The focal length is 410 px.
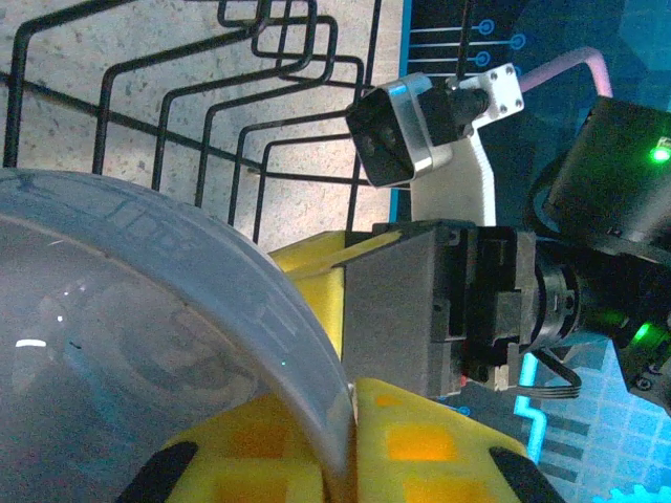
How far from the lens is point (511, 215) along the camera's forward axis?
0.550m

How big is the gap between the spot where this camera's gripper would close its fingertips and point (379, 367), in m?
0.044

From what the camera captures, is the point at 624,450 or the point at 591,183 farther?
the point at 624,450

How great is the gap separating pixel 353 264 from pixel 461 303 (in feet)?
0.157

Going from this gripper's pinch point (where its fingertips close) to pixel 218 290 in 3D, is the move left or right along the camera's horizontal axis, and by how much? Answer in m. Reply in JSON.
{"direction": "left", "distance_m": 0.018}

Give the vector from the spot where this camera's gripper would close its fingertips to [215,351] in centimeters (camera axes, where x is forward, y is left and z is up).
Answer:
(2.2, 3.5, 0.6)

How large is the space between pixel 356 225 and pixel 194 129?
0.255 meters

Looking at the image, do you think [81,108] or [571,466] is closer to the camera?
[81,108]

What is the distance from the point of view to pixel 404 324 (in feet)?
0.452

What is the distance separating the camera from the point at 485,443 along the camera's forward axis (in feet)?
0.206

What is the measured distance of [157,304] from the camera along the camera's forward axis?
0.111 m

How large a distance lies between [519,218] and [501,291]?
44.7 centimetres

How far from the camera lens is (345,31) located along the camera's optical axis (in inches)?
13.73

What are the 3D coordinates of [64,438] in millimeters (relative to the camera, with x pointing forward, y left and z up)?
(117, 78, -54)

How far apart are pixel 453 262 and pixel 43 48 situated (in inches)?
6.37

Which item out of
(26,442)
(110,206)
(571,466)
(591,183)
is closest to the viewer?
(110,206)

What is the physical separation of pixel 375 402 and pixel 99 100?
0.515ft

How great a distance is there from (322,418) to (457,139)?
14.2cm

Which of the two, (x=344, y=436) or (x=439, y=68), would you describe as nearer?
(x=344, y=436)

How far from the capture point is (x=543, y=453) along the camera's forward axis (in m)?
0.615

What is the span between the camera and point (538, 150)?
517 millimetres

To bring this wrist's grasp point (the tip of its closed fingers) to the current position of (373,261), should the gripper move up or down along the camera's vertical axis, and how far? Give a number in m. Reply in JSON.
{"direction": "up", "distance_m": 0.031}

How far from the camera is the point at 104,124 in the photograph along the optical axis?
153 millimetres

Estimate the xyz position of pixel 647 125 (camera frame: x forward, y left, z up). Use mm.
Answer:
(164, -127, 51)

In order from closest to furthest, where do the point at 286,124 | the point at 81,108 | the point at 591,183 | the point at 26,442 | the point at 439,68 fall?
the point at 26,442 < the point at 81,108 < the point at 591,183 < the point at 286,124 < the point at 439,68

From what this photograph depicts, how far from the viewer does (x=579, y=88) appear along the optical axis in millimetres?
483

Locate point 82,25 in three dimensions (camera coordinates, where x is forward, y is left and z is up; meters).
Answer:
(0.149, 0.094, 0.083)
